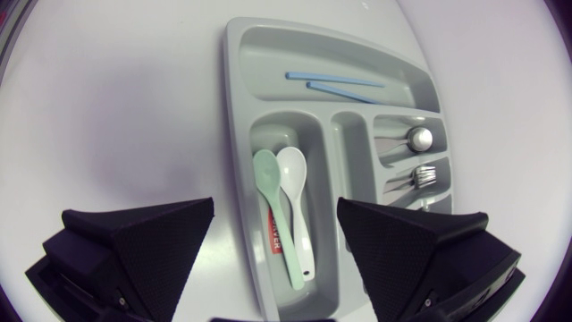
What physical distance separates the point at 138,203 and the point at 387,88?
355 millimetres

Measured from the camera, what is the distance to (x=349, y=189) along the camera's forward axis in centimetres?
19.4

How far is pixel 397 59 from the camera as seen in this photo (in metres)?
0.23

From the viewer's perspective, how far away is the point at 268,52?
18.5 centimetres

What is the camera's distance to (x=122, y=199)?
0.12m

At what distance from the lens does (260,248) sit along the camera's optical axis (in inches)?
5.11

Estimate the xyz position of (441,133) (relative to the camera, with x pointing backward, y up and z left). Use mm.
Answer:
(-271, 30, -289)

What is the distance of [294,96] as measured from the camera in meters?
0.20

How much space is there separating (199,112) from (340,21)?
263 millimetres

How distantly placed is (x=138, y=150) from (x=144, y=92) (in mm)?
48

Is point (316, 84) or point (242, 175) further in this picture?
point (316, 84)

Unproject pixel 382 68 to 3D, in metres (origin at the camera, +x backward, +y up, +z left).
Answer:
(-0.252, 0.121, -0.154)

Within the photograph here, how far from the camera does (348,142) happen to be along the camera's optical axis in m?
0.19

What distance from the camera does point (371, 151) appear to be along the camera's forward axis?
0.17 metres

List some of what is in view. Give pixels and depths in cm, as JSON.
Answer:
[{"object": "metal spoon", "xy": [418, 136], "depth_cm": 27.6}, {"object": "pale green spoon", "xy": [273, 201], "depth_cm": 16.5}, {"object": "white spoon", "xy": [294, 192], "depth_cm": 17.3}, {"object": "organizer", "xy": [234, 134], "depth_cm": 13.4}, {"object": "fork", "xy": [422, 175], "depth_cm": 27.7}]

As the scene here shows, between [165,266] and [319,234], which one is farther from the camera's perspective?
[319,234]

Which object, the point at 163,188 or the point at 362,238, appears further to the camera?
the point at 163,188

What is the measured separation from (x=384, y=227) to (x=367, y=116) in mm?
138
